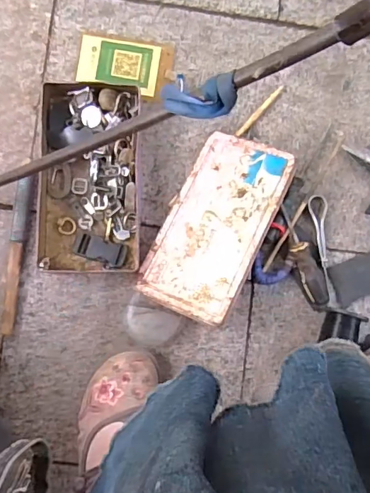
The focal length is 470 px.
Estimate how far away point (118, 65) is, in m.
0.602
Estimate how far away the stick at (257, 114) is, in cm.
61.9
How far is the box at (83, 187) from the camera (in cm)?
57.4
